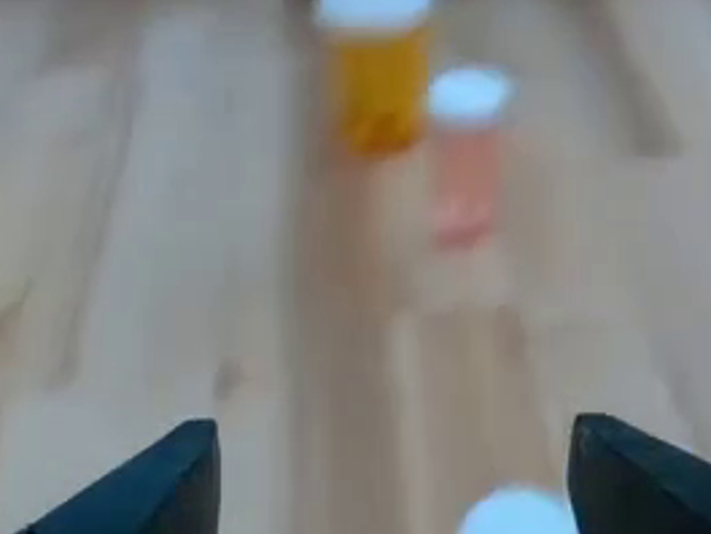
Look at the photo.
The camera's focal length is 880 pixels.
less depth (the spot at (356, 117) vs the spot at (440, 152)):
the spot at (440, 152)
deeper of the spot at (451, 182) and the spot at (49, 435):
the spot at (451, 182)
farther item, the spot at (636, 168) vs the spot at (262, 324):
the spot at (636, 168)
